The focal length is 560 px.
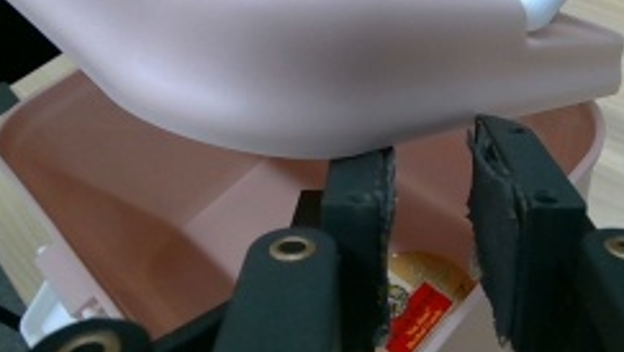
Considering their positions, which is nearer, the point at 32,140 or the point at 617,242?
the point at 617,242

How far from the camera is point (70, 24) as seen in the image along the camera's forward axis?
3.96 inches

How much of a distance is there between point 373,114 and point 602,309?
0.042m

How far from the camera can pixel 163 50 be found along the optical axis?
82 mm

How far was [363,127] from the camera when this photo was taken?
0.085 m

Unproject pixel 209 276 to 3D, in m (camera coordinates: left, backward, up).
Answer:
(0.056, -0.327, -0.055)

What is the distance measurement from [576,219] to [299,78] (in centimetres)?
4.2

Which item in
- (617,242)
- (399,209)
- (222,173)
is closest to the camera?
(617,242)

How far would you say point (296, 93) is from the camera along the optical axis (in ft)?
0.260

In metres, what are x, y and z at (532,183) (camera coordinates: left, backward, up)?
(-0.031, -0.075, -0.001)

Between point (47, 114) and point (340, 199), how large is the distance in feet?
0.759

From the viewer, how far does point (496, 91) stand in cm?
10.7

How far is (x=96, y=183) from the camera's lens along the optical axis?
0.979 feet

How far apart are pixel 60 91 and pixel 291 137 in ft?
0.720

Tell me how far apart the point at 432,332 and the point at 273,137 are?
0.191 m

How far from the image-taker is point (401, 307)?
26.0cm

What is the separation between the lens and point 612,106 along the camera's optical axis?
330 millimetres

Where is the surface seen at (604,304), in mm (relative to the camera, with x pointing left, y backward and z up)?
(-33, -60, -14)

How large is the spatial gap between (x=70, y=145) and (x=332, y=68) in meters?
0.234

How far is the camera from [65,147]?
0.918 feet

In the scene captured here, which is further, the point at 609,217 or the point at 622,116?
the point at 622,116

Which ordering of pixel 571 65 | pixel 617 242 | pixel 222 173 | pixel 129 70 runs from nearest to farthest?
pixel 617 242, pixel 129 70, pixel 571 65, pixel 222 173

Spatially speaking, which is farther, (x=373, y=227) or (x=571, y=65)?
(x=571, y=65)
